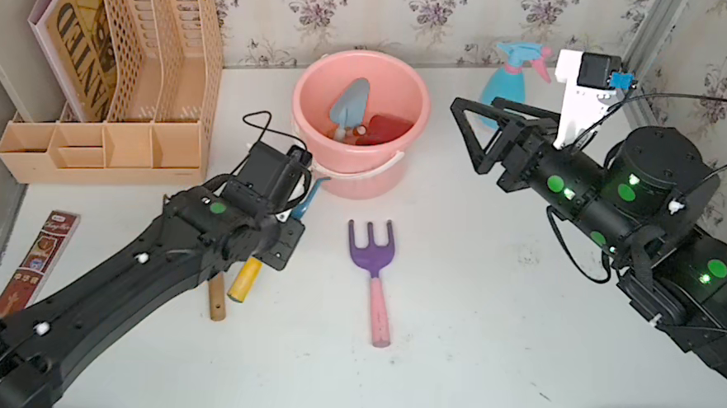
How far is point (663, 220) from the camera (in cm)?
46.5
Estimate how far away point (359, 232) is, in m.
1.004
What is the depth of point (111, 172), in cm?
102.9
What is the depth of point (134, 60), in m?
1.165
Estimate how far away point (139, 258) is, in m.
0.514
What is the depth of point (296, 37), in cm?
121.7
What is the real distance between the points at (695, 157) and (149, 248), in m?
0.451
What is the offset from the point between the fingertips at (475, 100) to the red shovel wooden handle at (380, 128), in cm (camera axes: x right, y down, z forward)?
-6.7, 3.2, 36.4
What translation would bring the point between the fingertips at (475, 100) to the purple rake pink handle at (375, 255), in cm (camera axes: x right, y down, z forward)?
-8.0, 23.3, 32.1
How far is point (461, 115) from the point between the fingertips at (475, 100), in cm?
4.7
